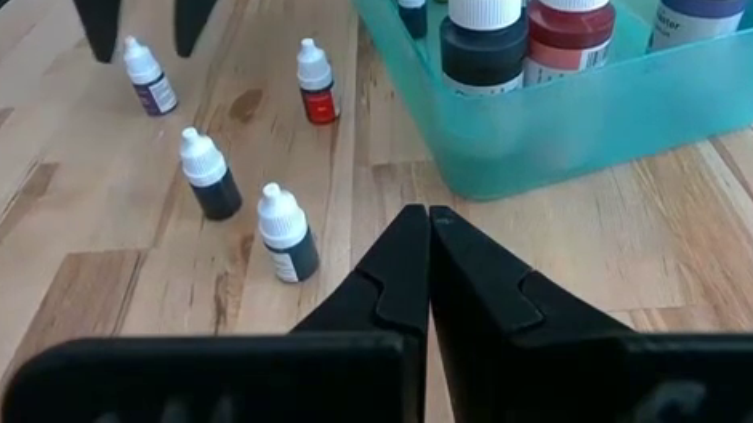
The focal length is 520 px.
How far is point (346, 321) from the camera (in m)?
0.061
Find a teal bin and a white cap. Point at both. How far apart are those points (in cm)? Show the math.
Teal bin: at (521, 140), depth ≈ 20.8 cm
White cap: at (282, 215), depth ≈ 19.6 cm
Gap in the image plane ≈ 9.7 cm
Depth gap = 20.8 − 19.6 = 1.2 cm
Distance = √(gap in the image plane² + depth gap²) = √(9.7² + 1.2²) = 9.8 cm
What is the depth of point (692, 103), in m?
0.229
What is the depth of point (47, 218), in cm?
25.8
